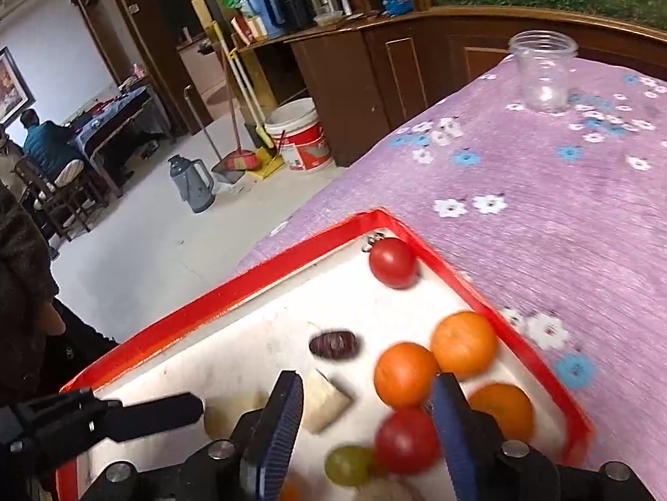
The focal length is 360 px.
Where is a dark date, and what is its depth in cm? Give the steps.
Position in the image: (340, 343)
Edge pixels: (309, 345), (360, 345)
Size in pixels = 360 - 309 = 51 px
Actual size ≈ 3.0 cm
Depth = focal length · actual size / size in pixels = 360 · 3.0 / 51 = 21.2 cm
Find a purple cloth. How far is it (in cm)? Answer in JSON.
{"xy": [555, 213], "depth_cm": 24.2}
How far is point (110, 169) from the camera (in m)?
2.745
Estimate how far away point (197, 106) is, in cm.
288.4
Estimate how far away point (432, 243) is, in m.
0.259
